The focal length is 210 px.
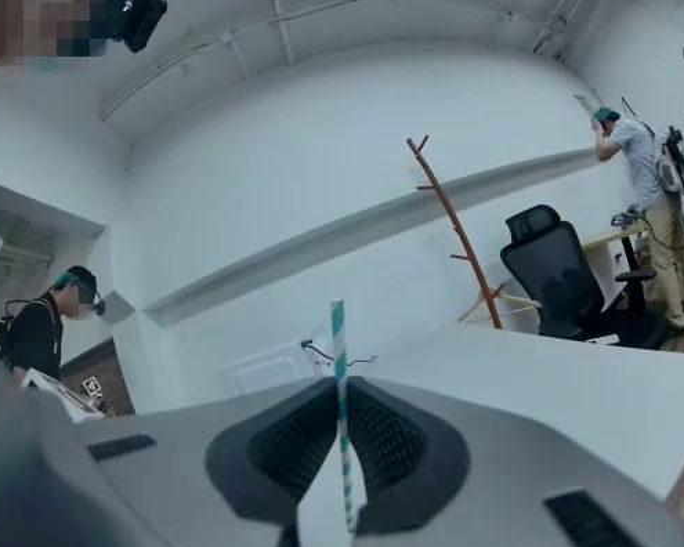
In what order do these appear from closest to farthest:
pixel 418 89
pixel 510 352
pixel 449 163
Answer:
pixel 510 352, pixel 449 163, pixel 418 89

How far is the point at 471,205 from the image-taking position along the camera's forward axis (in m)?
1.207

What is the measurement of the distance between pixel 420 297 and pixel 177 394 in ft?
5.558

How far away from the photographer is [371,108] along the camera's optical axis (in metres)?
1.179

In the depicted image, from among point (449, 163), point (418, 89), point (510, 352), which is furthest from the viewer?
point (418, 89)

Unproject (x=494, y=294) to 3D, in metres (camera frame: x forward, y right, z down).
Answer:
(0.843, 0.705, 0.098)

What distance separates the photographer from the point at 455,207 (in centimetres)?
120.7

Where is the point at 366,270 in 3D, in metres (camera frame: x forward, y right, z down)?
(1.172, 0.141, -0.020)

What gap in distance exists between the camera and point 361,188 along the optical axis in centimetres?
109.4

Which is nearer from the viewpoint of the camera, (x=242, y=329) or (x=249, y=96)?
(x=242, y=329)

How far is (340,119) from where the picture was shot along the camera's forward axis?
1.173 m

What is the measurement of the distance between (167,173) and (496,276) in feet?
7.831

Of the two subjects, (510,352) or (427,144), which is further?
(427,144)

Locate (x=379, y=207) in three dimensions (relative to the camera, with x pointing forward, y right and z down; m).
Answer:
(1.119, 0.207, -0.364)

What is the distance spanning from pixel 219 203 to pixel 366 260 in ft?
3.148

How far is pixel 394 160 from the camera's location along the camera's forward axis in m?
1.113

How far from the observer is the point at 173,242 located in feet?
3.648

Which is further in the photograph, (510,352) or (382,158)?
(382,158)

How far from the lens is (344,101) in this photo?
1196 millimetres

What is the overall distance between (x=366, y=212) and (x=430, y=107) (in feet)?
3.147

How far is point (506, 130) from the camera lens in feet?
3.700

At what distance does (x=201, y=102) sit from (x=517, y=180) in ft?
8.664

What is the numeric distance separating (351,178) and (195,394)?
1688 mm
